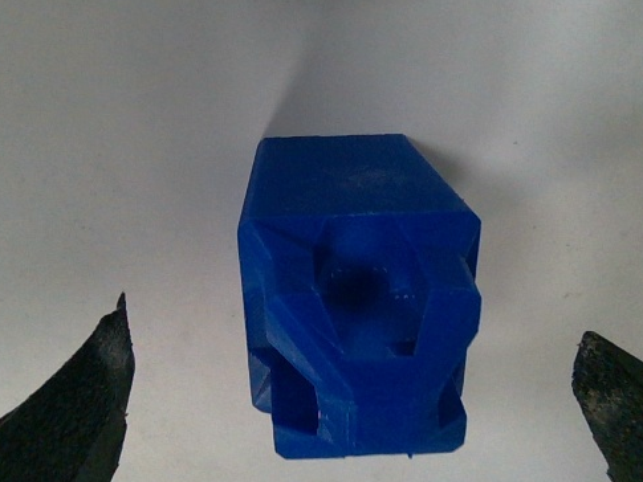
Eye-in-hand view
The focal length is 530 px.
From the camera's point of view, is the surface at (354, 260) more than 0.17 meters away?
no
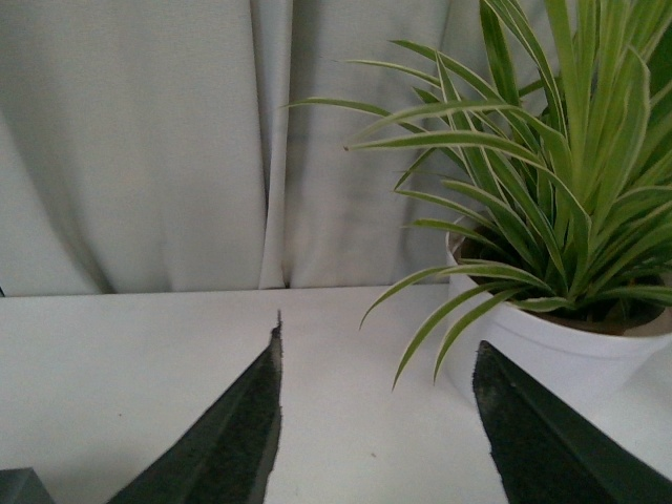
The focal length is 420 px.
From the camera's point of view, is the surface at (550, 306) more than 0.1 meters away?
yes
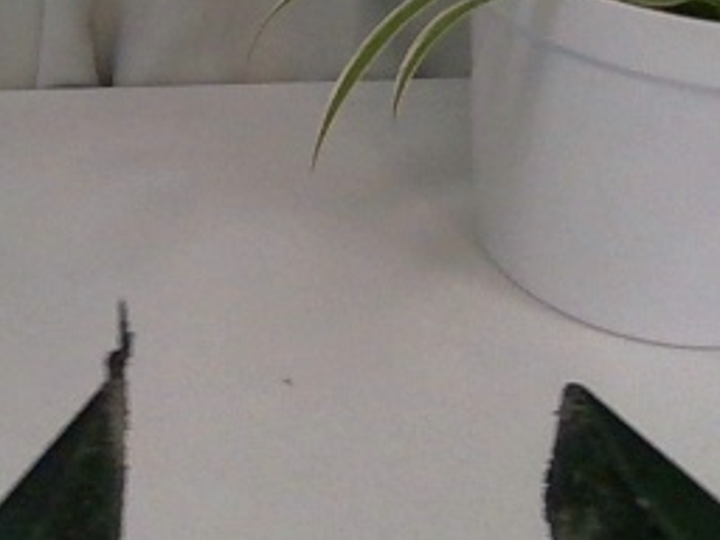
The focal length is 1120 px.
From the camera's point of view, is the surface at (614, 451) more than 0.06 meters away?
yes
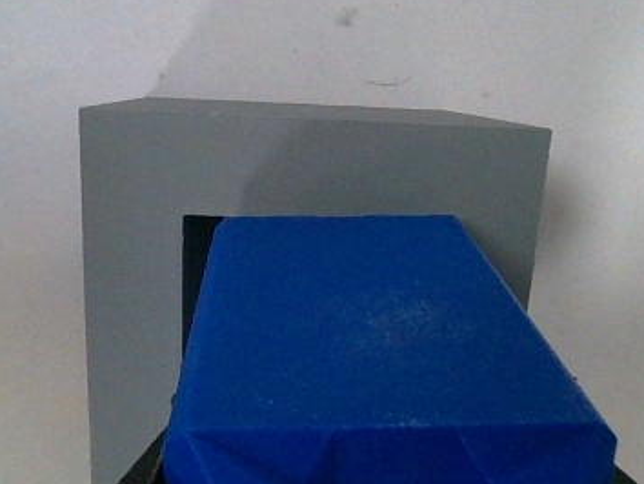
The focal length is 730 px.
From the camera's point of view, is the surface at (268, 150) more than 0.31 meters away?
no
